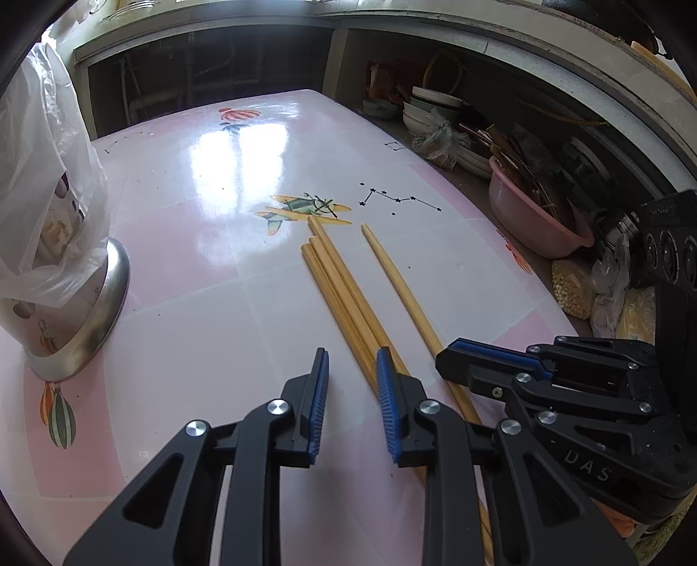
Compared to the glossy pink-and-white table at (217,305), how much farther from the lens is the single chopstick at (396,282)?
3.0 cm.

Check the photo: how much farther is the surface at (505,127) than the pink basin at (531,217)?
30.0 cm.

How far into the scene is the surface at (359,266), counting from the camera?
17.0 cm.

